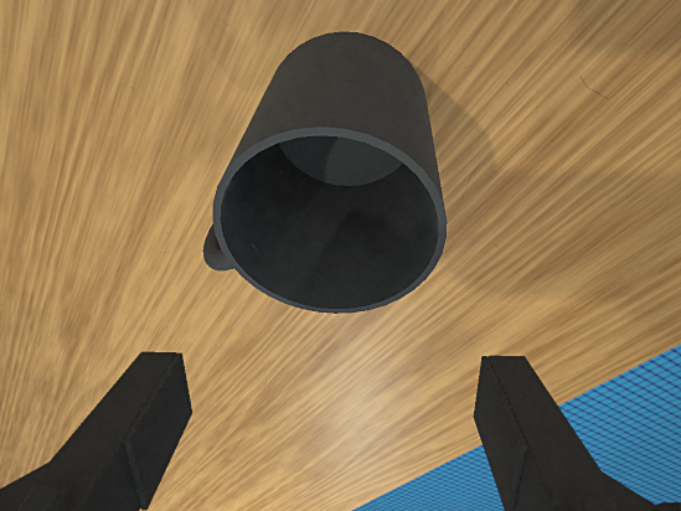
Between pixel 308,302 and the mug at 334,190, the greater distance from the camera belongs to the mug at 334,190.
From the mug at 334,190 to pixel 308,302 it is 9.2 centimetres.
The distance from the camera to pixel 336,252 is 23.0 centimetres.
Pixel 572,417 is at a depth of 194.0 centimetres.
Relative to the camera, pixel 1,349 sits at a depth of 42.9 centimetres.
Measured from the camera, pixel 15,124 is 27.0 centimetres away.
